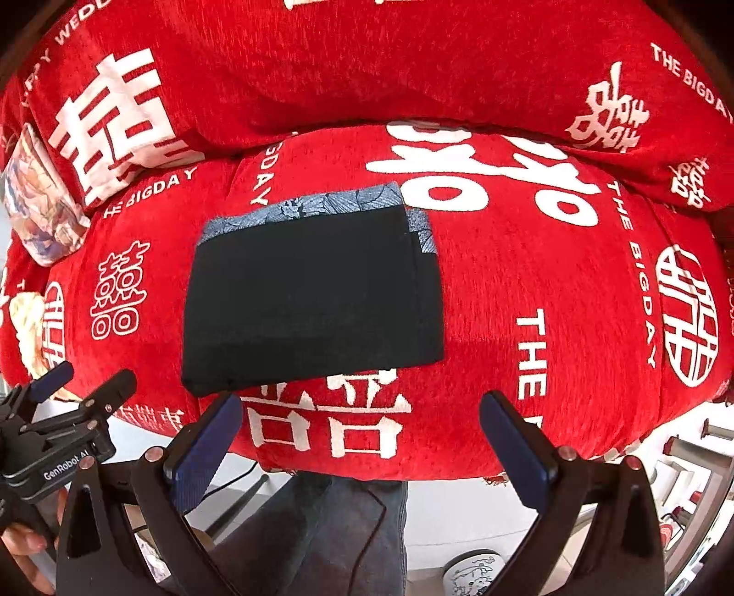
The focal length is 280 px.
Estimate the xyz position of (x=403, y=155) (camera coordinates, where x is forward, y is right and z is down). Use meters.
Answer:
(0.360, 0.062, -0.228)

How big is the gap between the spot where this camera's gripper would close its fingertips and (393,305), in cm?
13.5

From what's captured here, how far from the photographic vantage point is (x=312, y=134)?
381mm

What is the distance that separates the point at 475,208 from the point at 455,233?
49 mm

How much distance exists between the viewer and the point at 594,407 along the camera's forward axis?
26.9cm

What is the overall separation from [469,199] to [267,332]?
296mm

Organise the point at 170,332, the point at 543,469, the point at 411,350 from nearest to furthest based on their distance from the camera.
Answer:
1. the point at 543,469
2. the point at 411,350
3. the point at 170,332

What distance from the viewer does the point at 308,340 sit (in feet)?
0.840

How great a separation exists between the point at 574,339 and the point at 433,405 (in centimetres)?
20.2

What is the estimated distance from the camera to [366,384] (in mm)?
308

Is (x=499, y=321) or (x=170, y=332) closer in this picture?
(x=499, y=321)

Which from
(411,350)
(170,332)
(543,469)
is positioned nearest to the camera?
(543,469)

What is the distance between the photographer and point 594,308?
0.282 m

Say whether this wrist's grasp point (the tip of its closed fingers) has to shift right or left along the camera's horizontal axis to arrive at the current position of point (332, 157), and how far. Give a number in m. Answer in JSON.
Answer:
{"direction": "left", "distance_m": 0.043}

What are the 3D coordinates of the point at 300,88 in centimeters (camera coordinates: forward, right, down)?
(29.0, -8.3, -30.8)

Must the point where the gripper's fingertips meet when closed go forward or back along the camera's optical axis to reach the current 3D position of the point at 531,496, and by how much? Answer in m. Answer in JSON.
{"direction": "back", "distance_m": 0.066}

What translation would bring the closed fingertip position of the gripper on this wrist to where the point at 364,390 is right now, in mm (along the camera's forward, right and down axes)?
(179, 4, 51)

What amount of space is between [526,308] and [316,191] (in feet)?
1.032

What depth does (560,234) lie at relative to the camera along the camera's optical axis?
0.308 m

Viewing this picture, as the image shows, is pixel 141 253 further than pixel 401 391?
Yes

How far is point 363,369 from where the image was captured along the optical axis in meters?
0.250

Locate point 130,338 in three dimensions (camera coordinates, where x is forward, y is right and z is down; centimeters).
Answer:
(36.0, -39.1, 4.4)

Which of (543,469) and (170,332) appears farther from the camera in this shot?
(170,332)

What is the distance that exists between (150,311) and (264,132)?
13.79 inches

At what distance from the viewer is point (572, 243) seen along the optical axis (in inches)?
11.93

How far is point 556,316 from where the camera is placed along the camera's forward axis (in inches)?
11.37

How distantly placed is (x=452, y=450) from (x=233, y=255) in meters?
0.342
